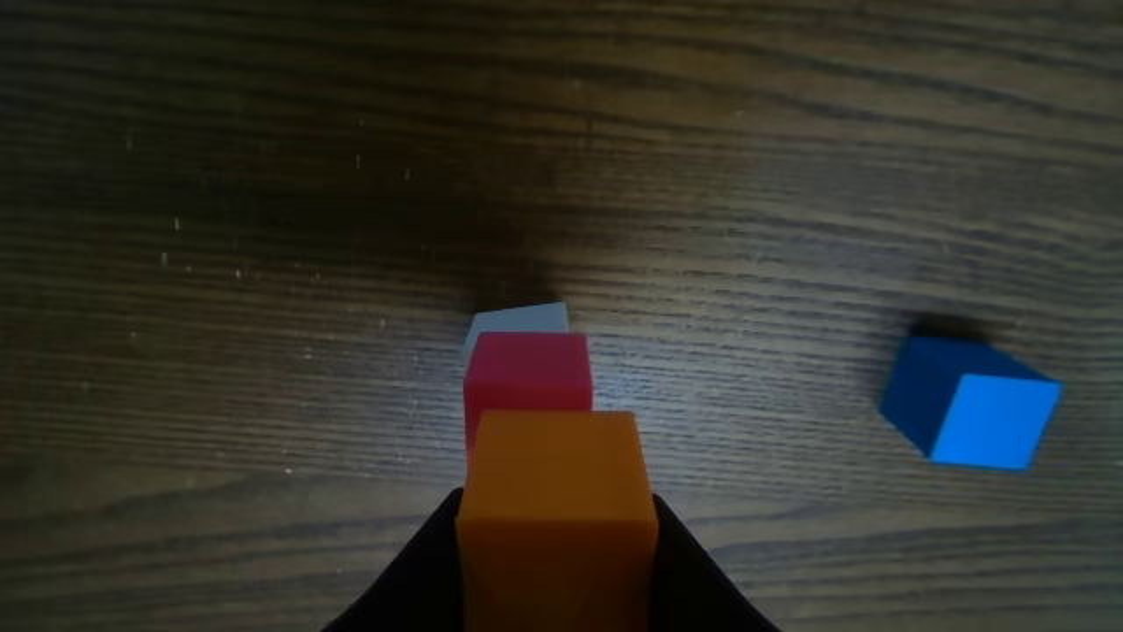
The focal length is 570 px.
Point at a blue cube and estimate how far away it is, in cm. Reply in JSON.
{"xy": [971, 404], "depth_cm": 14.2}
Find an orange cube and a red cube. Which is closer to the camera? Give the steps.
Orange cube: at (553, 509), depth ~ 7.5 cm
Red cube: at (525, 373), depth ~ 11.4 cm
Compare the depths: 7.5 < 11.4
Closer: orange cube
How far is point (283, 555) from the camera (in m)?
0.19
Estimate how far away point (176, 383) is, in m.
0.17
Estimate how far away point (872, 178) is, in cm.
15.0
